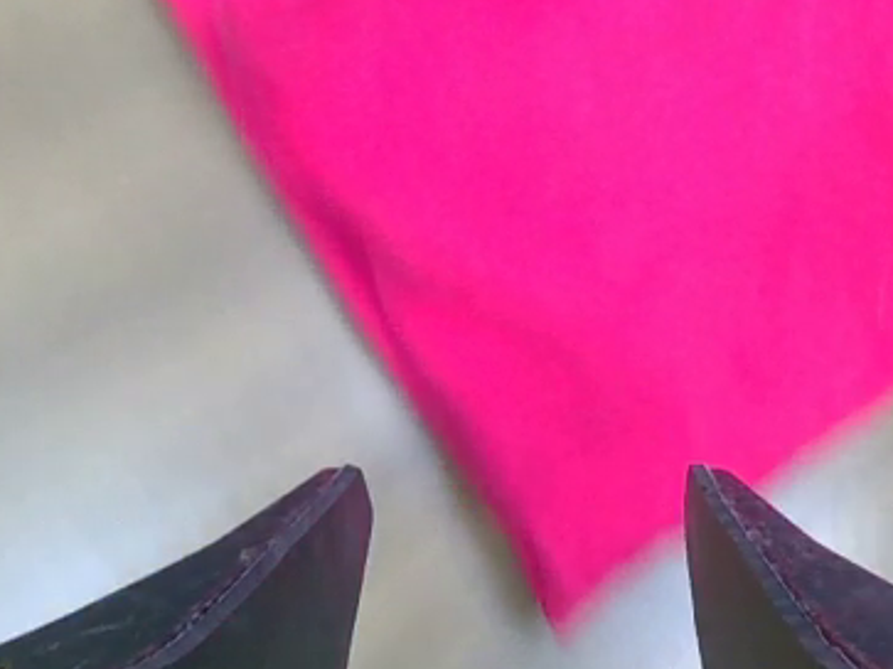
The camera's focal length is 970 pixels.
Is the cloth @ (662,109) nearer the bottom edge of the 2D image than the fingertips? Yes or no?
no
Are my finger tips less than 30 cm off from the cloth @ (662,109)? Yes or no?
yes
